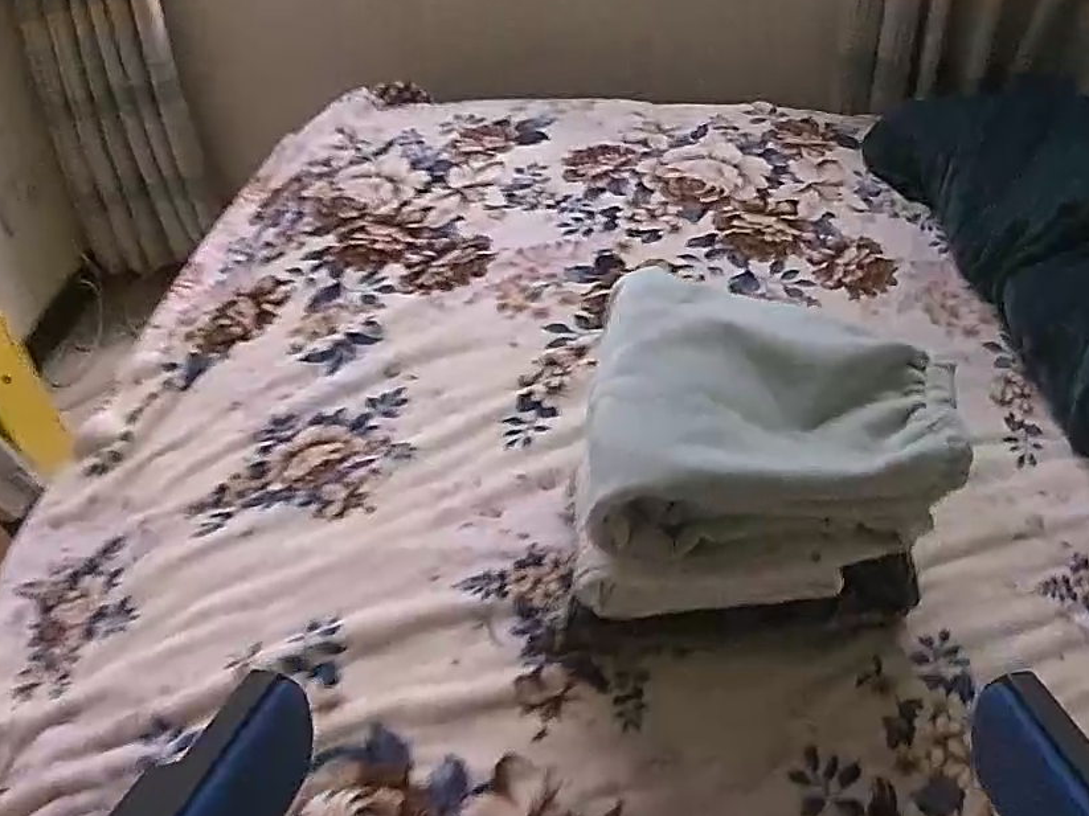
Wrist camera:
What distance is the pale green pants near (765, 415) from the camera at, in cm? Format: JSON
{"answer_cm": 56.1}
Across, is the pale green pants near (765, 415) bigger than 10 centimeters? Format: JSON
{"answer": true}
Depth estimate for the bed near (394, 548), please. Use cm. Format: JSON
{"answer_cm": 73.5}
